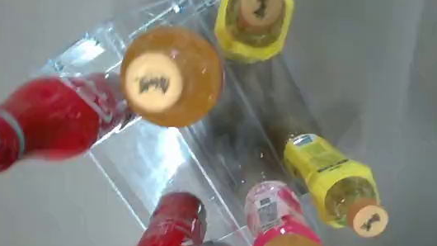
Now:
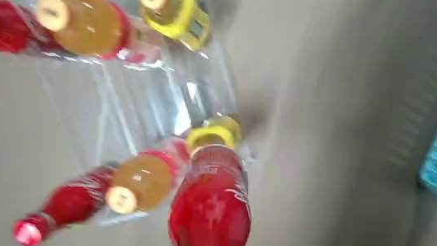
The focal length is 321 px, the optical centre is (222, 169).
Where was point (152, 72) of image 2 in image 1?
hidden
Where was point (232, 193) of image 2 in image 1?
moved
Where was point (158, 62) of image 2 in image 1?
hidden
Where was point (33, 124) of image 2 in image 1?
[64, 202]
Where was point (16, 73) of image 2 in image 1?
hidden
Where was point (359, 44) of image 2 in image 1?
out of view
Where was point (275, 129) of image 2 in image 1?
[368, 134]
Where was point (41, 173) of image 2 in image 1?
out of view
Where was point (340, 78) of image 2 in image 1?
out of view
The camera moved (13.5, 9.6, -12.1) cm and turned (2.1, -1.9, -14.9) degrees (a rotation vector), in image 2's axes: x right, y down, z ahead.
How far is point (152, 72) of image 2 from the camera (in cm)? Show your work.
Match in image 1: hidden, so can't triangulate
Depth ≈ 57.4 cm
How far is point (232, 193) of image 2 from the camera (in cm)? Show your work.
Match in image 1: it moved, so can't triangulate
Depth ≈ 19.0 cm
